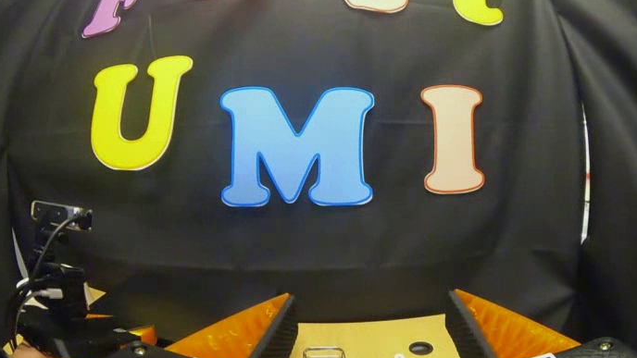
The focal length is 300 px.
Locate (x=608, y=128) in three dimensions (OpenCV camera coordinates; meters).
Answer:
(0.728, -0.148, 0.469)

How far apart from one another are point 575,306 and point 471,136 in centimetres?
67.9

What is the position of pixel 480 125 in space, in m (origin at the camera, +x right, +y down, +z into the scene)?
(0.412, -0.158, 0.665)

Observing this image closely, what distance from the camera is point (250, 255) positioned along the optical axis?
0.677 m

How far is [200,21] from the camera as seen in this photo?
63.1cm

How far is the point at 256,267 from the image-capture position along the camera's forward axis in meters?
0.678

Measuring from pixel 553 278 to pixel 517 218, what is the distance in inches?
9.80

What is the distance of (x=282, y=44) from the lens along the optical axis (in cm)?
64.9

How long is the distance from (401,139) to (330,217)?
26.8 centimetres

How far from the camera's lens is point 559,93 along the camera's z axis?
0.594 m

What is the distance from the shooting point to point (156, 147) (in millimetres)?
642

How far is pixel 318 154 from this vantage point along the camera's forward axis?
67.1 centimetres

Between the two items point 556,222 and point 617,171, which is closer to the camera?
point 617,171

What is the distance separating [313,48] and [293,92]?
13.7cm

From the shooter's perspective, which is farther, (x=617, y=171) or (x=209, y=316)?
(x=209, y=316)

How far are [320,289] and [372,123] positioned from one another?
46.9 centimetres

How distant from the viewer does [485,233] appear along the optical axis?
2.217 ft

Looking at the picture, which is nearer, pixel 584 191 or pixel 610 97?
pixel 610 97

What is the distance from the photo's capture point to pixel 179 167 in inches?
25.94

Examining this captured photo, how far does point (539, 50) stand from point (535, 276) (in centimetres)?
75.6

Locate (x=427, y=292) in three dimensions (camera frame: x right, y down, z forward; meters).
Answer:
(0.272, 0.341, 0.682)
